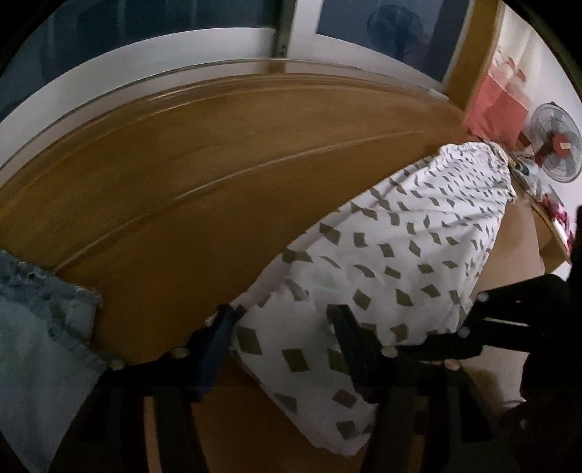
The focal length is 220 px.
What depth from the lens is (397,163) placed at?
302 mm

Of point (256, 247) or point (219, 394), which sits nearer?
point (219, 394)

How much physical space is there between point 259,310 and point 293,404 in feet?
0.201

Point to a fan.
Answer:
(554, 145)

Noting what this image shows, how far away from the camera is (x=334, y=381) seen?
10.9 cm

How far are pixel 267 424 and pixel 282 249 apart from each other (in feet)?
0.461

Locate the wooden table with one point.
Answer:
(204, 174)

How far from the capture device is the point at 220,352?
95mm

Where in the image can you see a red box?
(494, 106)

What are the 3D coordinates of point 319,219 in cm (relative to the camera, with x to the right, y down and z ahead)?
(3.0, -2.5, 21.3)

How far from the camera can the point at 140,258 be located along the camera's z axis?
163 millimetres

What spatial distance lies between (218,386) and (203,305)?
0.061m

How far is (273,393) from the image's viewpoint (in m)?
0.108

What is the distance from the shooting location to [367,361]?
0.076 meters

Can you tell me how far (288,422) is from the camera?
0.118m

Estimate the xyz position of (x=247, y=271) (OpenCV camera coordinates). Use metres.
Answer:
(-0.033, 0.021, 0.175)

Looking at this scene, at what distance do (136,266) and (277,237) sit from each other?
5.02 inches

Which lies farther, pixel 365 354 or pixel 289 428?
pixel 289 428

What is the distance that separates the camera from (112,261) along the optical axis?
0.155 m
